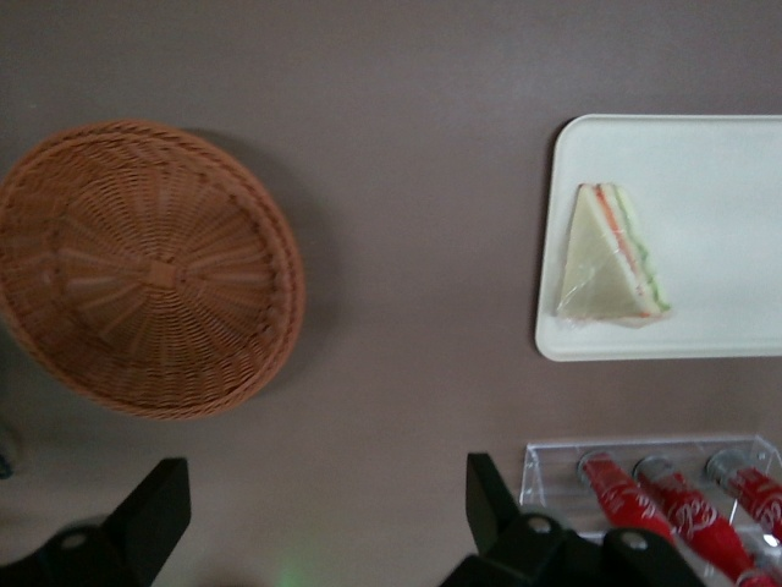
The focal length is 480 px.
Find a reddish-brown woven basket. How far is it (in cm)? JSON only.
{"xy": [147, 270], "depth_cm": 48.5}
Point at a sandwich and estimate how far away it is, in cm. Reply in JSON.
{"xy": [606, 259], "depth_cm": 51.3}
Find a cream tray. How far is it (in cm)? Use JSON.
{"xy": [720, 184], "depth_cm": 49.3}
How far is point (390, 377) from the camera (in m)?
0.551
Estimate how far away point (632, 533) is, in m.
0.100
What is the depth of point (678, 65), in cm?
45.6
